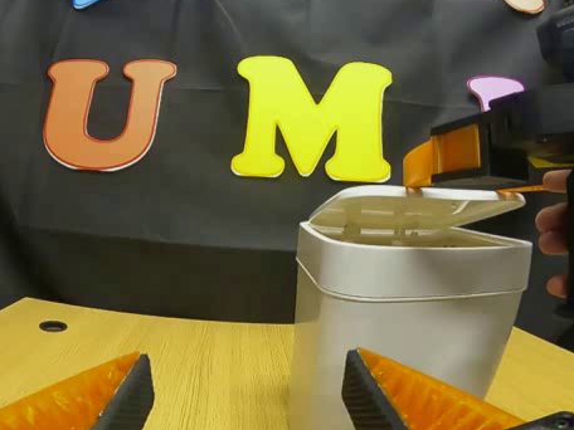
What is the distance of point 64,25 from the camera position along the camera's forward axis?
0.760 metres

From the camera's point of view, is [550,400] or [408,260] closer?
[408,260]

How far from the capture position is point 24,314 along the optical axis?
24.95 inches

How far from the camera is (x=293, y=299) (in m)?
0.818

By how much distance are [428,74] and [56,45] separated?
0.886 metres

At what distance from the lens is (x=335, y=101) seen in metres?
0.825

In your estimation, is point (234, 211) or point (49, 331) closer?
point (49, 331)

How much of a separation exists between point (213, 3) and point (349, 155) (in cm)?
51.2

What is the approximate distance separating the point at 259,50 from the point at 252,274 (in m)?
0.548

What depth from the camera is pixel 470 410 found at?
0.323 feet

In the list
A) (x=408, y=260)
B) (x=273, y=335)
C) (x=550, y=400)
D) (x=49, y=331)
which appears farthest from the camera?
(x=273, y=335)

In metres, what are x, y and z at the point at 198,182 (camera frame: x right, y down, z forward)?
(-0.179, -0.073, 0.797)

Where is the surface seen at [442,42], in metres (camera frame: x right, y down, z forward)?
(0.392, -0.473, 0.853)

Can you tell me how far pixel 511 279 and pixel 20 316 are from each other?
0.783m

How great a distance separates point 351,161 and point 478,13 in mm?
612

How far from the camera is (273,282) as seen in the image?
812mm

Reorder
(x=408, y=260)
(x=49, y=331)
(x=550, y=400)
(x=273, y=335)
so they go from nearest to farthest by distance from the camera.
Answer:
(x=408, y=260) → (x=550, y=400) → (x=49, y=331) → (x=273, y=335)

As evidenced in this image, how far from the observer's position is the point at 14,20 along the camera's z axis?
69.8cm

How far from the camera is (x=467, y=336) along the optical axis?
0.288 m

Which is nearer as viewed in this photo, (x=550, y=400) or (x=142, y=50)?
(x=550, y=400)

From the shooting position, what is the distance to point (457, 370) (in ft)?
0.960

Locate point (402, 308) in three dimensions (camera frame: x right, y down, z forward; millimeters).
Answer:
(85, 78, 280)

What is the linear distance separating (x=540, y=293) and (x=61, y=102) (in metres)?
1.239
